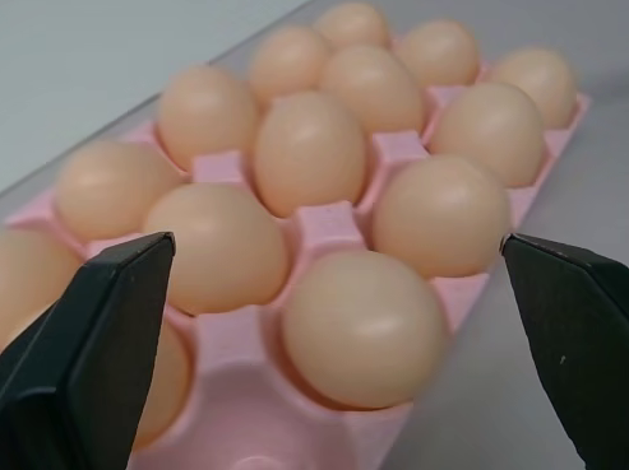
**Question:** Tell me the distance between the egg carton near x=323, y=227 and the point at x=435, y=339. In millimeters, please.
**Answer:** 46

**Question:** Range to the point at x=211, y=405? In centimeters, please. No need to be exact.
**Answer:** 12

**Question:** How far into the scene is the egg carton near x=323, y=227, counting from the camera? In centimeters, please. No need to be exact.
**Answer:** 15

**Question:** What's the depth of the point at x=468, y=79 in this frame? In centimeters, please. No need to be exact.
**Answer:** 21

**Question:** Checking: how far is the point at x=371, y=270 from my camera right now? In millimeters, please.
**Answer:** 125

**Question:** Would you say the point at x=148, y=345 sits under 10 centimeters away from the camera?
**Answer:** Yes

